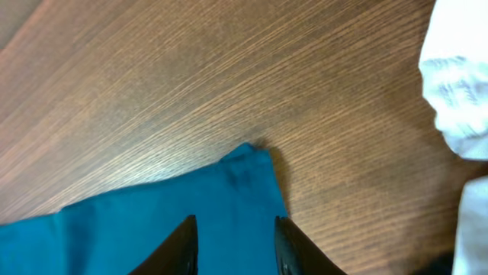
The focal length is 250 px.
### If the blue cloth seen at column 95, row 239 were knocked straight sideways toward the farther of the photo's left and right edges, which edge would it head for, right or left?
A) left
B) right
B)

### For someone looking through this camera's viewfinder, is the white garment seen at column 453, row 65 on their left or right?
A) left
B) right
B)

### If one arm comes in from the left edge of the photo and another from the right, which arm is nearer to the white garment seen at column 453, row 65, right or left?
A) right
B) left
A)

